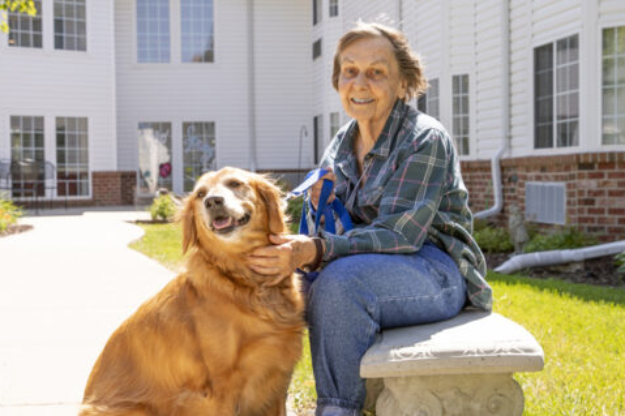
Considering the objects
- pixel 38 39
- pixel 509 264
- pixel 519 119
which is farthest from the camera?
pixel 38 39

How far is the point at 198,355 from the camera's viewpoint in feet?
10.3

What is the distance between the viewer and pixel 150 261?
10.7 m

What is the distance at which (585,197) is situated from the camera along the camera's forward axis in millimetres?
10945

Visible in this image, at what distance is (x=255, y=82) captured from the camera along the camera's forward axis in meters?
25.2

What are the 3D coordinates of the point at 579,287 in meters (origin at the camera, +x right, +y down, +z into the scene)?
(2.48, 0.74, 8.13)

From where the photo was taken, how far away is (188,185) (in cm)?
2540

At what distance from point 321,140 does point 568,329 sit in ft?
62.6

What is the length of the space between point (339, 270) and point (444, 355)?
0.53 m

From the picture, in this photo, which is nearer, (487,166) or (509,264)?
(509,264)

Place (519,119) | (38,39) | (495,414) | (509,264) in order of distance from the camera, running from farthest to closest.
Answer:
(38,39) → (519,119) → (509,264) → (495,414)

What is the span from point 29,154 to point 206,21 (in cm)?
642

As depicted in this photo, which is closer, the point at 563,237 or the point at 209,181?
the point at 209,181

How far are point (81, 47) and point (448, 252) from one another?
2094 centimetres

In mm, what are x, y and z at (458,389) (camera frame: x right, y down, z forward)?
(532, 660, 3160)

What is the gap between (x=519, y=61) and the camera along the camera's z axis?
1297 centimetres

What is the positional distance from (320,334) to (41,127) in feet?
67.6

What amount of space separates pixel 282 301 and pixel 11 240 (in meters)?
11.1

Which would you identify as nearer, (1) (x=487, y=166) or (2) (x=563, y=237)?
(2) (x=563, y=237)

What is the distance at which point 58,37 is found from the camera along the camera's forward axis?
74.4 ft

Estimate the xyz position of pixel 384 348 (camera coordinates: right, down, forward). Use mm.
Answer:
(255, 501, 3089)

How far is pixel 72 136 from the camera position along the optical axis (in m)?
22.9

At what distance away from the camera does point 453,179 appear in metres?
3.62
